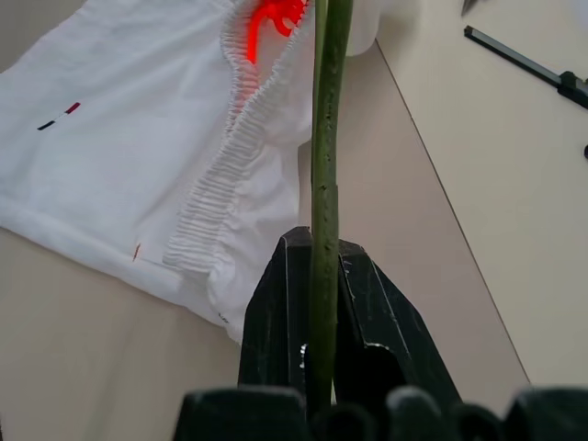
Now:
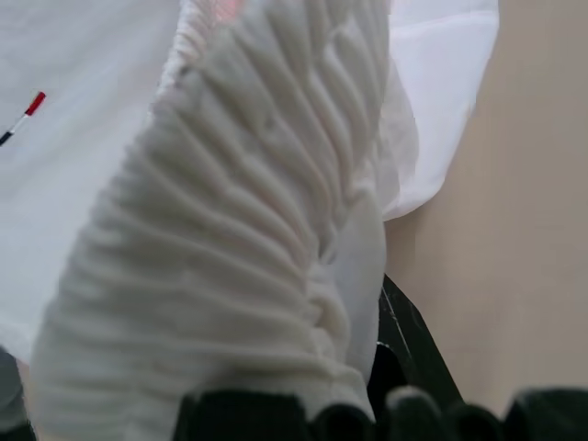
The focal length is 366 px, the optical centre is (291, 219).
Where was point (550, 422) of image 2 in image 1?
on the gripper
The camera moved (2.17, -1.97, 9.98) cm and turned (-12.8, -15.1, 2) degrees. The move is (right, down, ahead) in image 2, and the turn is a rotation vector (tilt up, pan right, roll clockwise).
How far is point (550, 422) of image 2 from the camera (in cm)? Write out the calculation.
Same point in image 1: it moves with the camera, so can't triangulate
Depth ≈ 4.8 cm
